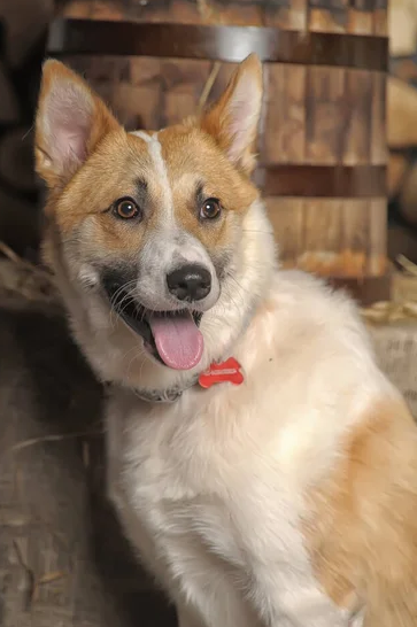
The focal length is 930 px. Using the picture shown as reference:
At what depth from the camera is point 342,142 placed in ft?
8.14

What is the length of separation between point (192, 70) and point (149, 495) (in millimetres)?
1096

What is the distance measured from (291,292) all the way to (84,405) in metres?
0.68

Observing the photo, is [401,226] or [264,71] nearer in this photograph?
[264,71]

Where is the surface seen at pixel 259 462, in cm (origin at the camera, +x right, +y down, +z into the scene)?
(9, 28, 175)

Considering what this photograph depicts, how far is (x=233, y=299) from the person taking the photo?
1.86 m

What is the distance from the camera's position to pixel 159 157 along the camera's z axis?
1.83 metres

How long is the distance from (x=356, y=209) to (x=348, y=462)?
0.94m

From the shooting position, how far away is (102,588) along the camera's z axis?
7.62ft

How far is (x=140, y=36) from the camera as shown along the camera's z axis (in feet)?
7.67

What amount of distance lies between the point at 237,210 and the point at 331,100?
0.69 m

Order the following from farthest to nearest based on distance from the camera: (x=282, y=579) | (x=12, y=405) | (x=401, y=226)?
1. (x=401, y=226)
2. (x=12, y=405)
3. (x=282, y=579)

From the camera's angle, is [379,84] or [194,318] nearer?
[194,318]

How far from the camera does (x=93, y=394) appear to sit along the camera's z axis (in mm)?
2353

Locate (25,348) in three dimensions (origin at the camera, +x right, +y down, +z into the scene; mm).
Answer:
(-461, 88, 2353)

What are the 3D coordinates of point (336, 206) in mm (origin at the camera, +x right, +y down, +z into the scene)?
(338, -285, 2484)

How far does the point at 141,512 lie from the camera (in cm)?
187

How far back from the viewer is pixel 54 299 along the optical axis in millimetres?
2563

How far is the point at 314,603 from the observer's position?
1695 millimetres

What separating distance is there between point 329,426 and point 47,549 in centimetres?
88

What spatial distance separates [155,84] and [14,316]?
27.1 inches

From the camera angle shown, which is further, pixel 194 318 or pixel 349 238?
pixel 349 238

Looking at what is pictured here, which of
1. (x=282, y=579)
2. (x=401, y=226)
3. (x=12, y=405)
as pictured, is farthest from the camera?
(x=401, y=226)
